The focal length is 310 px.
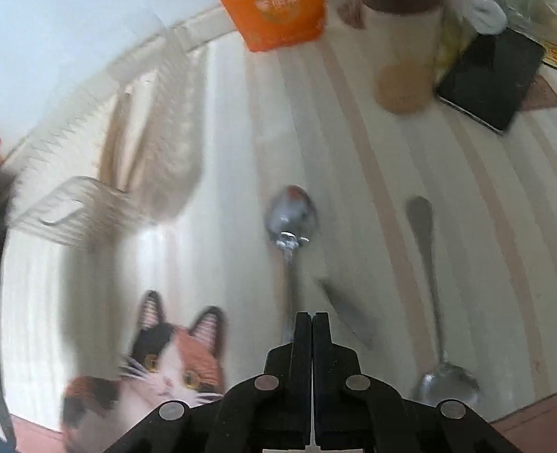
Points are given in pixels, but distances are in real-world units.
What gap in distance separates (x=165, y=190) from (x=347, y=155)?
0.174 meters

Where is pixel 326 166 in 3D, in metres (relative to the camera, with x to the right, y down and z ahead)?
(0.037, -0.048, 0.238)

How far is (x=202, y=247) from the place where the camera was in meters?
0.248

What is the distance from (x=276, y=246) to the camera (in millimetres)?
227

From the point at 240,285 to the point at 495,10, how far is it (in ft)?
1.143

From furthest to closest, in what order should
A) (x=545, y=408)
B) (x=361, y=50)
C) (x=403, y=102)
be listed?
(x=361, y=50)
(x=403, y=102)
(x=545, y=408)

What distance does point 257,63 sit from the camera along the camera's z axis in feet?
1.021

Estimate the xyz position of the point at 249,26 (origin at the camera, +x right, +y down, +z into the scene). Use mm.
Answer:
(-38, -215, 280)

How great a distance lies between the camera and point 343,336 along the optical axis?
19.0 cm

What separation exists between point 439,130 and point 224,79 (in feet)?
0.772

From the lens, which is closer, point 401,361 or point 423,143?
point 401,361

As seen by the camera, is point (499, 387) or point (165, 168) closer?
point (499, 387)

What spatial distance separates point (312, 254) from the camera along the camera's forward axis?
21.6cm

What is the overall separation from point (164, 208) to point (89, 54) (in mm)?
303

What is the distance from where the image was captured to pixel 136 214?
0.832 feet

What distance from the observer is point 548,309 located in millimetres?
146

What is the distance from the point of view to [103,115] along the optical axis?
39.3 cm

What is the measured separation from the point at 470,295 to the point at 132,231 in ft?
0.973

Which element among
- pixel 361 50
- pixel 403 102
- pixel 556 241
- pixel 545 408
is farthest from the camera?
pixel 361 50

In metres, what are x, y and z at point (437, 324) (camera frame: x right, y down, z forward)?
(0.102, 0.063, 0.172)

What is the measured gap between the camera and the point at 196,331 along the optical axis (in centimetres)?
22.4

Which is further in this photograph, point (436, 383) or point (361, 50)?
point (361, 50)

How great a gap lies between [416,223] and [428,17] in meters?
0.242
